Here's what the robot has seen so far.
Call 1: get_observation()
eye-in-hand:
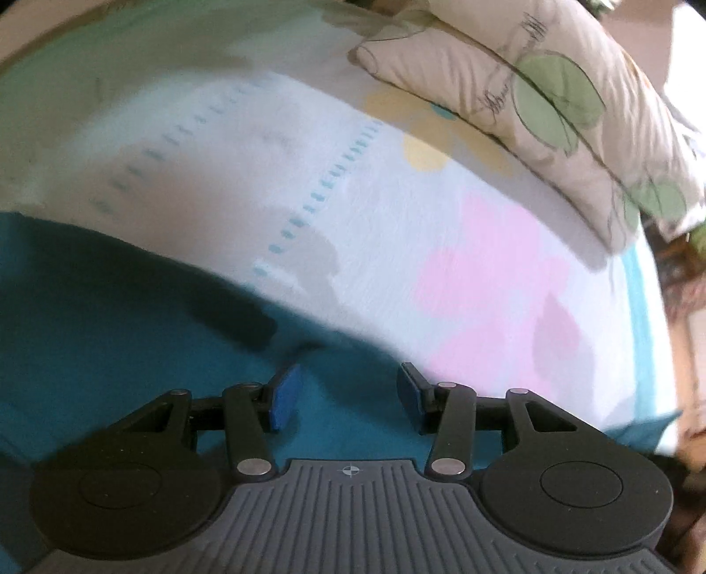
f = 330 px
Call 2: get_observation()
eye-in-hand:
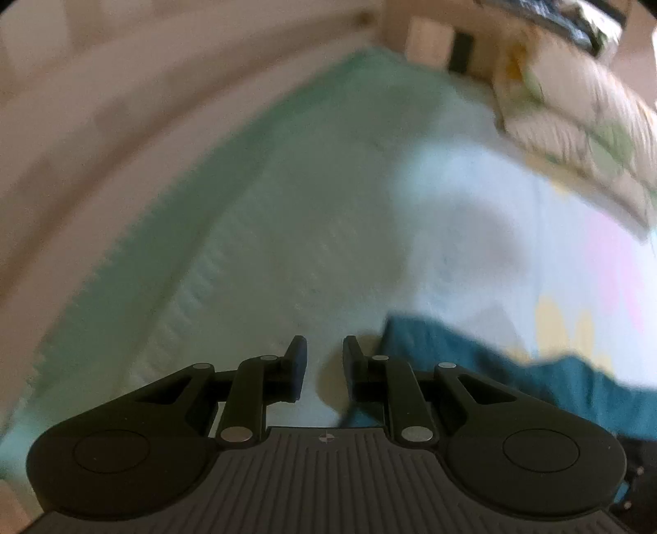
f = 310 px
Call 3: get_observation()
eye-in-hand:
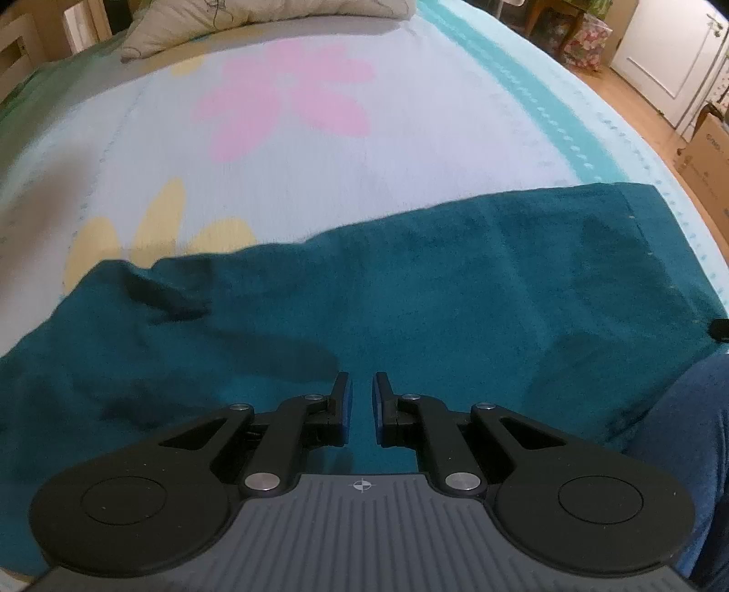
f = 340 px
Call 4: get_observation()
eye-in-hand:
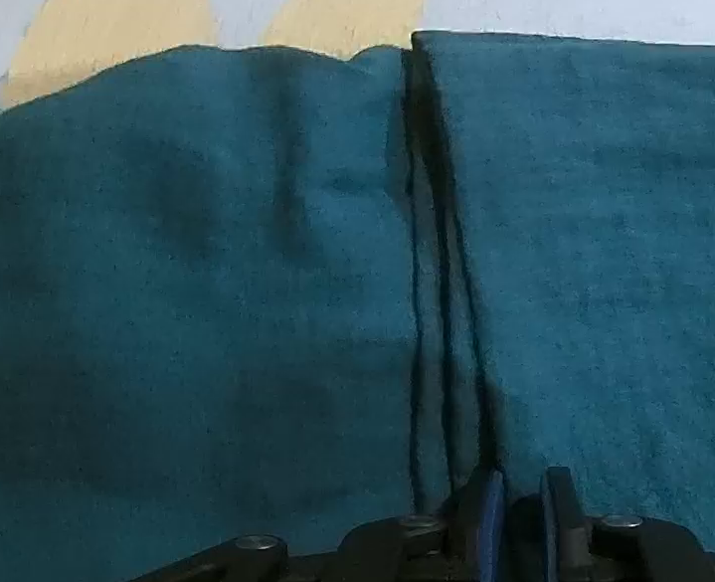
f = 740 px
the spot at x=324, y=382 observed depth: 15.8 centimeters
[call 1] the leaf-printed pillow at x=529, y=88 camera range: 35.5 centimeters
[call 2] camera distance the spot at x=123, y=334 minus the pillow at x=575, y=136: -19.5 centimeters
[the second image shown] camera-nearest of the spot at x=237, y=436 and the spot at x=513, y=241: the spot at x=237, y=436
